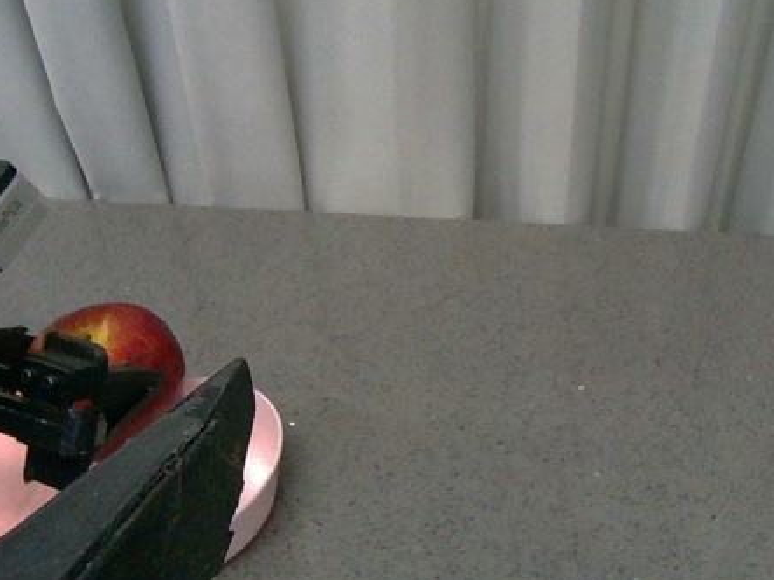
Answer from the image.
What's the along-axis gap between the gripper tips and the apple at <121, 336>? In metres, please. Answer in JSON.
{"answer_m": 0.204}
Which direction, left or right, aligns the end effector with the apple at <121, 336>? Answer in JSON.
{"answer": "left"}
